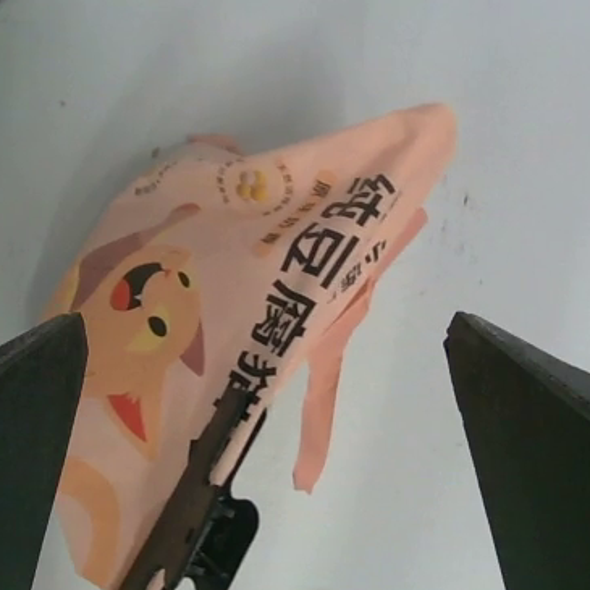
Tell me which way the black clip should move sideways to be centred in the frame.
Answer: right
Is the black clip down or up from the bag near [231, 269] as it appears in the image?
Answer: down
Would advancing the gripper 4 centimetres along its pointing direction carry the fingertips beyond the point level with the bag near [231, 269]?
Answer: No.
